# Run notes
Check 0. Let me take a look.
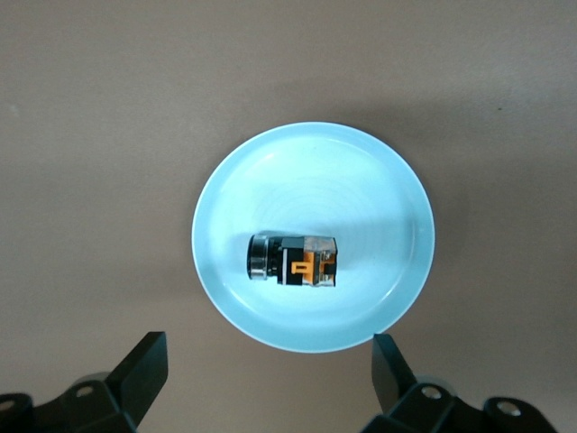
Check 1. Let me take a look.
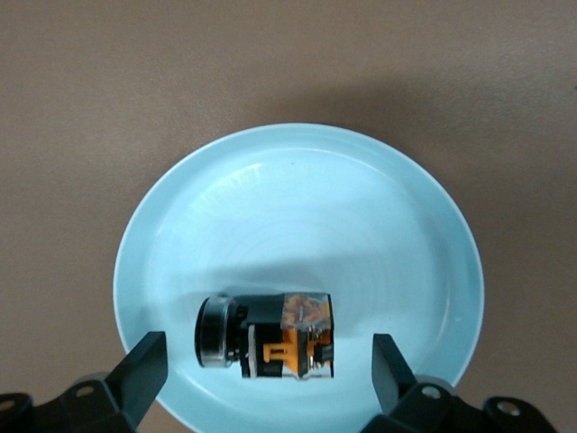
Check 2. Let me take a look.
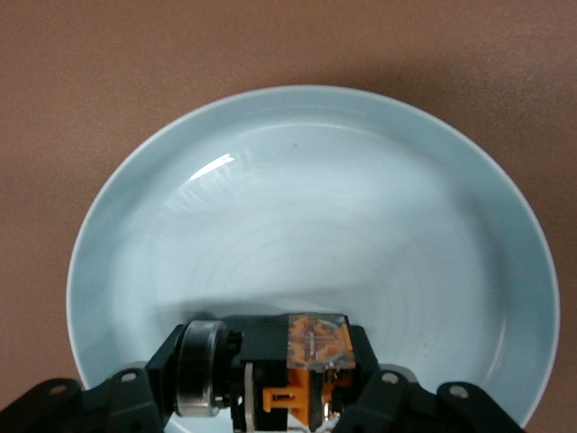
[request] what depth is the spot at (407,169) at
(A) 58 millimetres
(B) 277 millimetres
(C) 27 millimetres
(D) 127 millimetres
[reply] (D)
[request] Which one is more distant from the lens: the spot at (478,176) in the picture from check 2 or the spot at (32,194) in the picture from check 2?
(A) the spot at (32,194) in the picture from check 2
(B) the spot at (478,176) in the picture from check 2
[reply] (A)
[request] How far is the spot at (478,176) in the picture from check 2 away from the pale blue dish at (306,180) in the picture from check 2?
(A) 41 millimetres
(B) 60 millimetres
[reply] (B)
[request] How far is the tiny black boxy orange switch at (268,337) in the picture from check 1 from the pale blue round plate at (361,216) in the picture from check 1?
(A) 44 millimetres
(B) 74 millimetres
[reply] (B)
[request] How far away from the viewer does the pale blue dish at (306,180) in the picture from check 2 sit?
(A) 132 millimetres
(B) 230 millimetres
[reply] (A)
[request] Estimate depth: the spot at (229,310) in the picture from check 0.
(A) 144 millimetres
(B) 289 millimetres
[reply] (B)
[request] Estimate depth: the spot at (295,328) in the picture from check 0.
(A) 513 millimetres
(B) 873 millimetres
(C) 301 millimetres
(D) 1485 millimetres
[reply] (C)
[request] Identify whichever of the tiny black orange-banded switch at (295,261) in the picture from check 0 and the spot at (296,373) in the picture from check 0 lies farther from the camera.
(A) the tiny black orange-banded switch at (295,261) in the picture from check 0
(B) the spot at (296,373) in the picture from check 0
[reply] (B)
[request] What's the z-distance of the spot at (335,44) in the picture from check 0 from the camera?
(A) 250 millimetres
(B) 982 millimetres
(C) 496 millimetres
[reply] (A)
